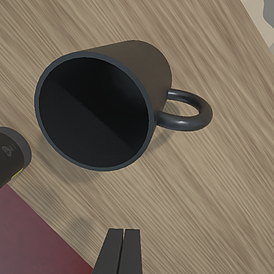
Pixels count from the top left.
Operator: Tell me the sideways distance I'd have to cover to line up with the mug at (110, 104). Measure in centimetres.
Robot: Maybe 2.2cm to the left.
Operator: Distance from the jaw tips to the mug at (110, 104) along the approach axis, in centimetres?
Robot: That'd be 11.2cm.
